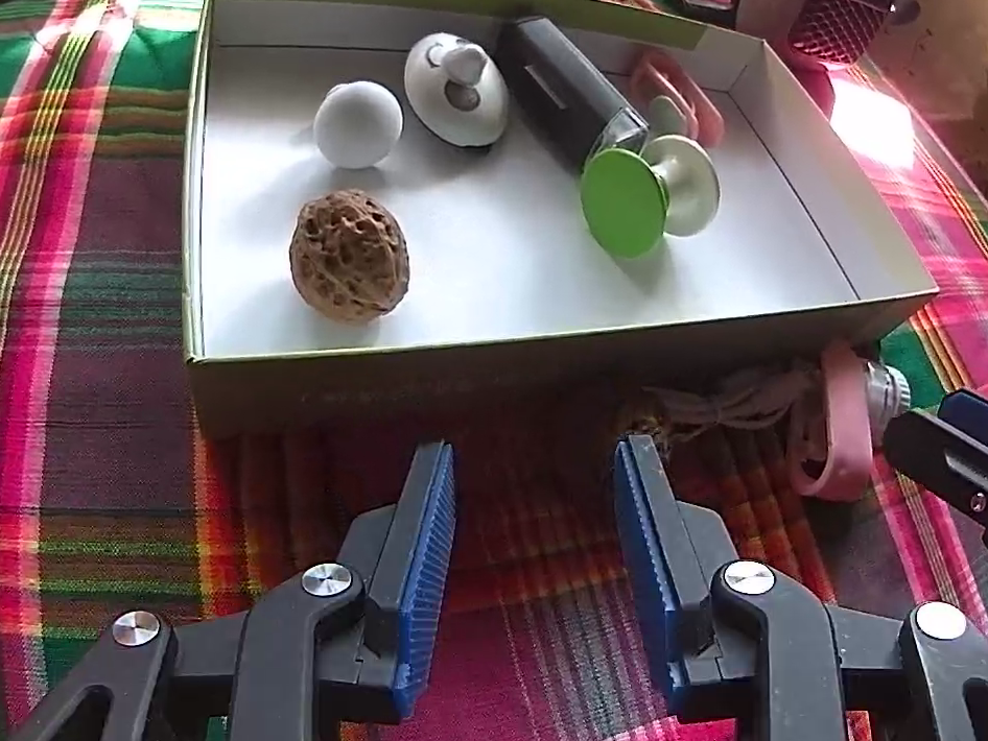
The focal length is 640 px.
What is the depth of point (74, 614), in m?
0.092
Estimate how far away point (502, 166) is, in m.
0.207
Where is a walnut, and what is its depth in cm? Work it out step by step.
Pixel: (350, 263)
Opposite edges: (349, 190), (349, 321)
Size in the image = 321 − 190 = 131 px
Actual size ≈ 3.0 cm
Depth = focal length × actual size / size in the image = 640 × 3.0 / 131 = 14.7 cm
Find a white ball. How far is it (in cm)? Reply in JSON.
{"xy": [355, 126], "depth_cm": 16.9}
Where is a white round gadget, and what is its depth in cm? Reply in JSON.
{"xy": [454, 89], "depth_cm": 19.2}
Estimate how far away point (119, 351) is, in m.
0.127
